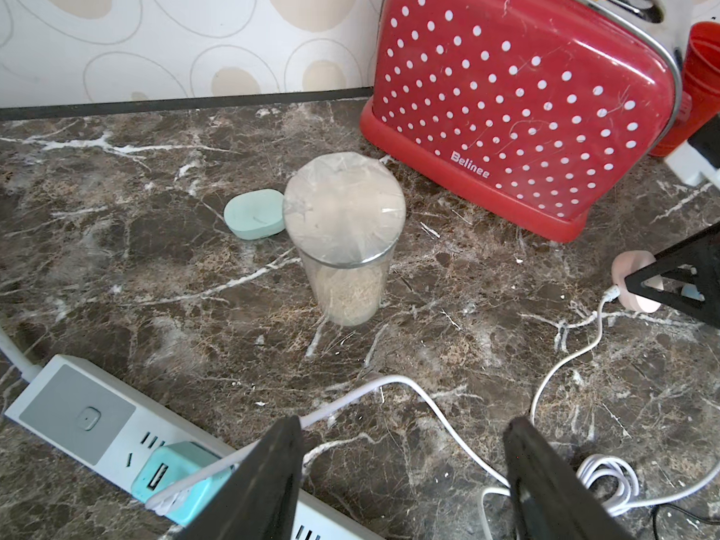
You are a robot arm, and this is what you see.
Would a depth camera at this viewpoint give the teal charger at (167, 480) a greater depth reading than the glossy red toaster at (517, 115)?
no

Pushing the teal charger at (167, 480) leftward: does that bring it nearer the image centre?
no

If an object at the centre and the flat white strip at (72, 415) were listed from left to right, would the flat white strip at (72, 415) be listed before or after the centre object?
before

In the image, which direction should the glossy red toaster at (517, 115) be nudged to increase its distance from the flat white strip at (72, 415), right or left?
right

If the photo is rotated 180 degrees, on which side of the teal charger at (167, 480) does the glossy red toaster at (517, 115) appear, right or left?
left

